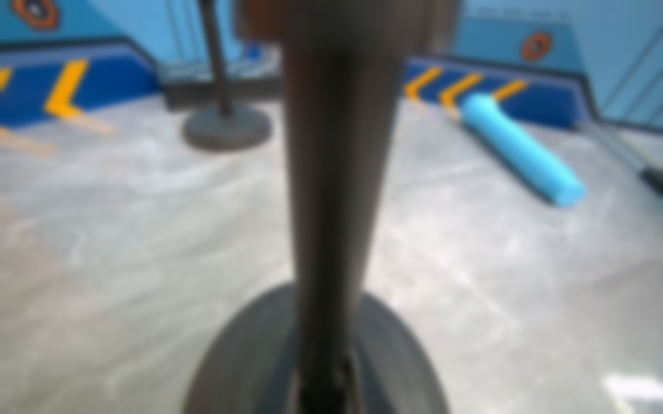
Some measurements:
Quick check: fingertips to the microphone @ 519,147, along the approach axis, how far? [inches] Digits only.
9
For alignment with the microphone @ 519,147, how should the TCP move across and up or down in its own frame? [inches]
right by 9 / up by 1
